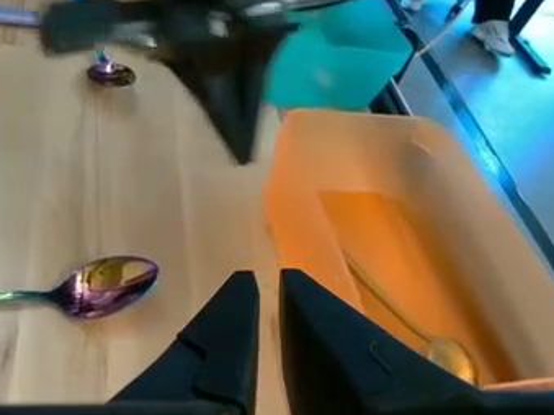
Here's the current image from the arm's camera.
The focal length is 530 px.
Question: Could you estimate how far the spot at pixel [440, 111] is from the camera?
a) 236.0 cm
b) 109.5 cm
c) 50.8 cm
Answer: a)

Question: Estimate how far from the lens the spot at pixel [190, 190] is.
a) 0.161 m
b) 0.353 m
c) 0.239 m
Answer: b)

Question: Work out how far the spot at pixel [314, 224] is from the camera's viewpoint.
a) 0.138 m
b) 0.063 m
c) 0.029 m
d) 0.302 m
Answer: d)

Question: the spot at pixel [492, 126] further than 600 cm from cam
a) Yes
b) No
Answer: b)

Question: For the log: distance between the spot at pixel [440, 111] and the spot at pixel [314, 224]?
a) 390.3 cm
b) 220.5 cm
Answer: b)

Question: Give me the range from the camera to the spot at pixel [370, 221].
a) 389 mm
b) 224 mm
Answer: a)

